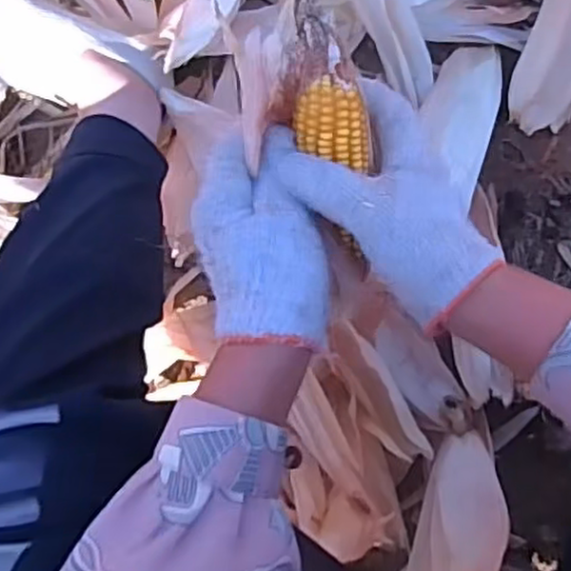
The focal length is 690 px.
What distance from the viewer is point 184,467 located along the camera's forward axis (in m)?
0.37

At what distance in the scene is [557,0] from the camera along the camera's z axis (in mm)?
625

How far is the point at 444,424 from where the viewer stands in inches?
27.64

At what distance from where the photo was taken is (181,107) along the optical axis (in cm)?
66.9

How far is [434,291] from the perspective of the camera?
1.190 ft

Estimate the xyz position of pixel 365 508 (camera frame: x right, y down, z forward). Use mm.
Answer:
(80, 205, 691)

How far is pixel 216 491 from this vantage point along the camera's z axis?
1.196ft

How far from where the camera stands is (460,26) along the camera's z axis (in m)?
0.68

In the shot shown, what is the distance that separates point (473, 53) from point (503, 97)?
0.06 meters

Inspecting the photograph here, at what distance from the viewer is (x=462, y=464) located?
665 millimetres

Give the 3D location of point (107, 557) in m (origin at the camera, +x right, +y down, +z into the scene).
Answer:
(-0.079, 0.121, 0.358)

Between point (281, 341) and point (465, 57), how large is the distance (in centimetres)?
45.4

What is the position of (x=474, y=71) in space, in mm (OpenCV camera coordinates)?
(194, -219, 669)

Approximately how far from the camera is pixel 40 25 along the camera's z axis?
59.4cm
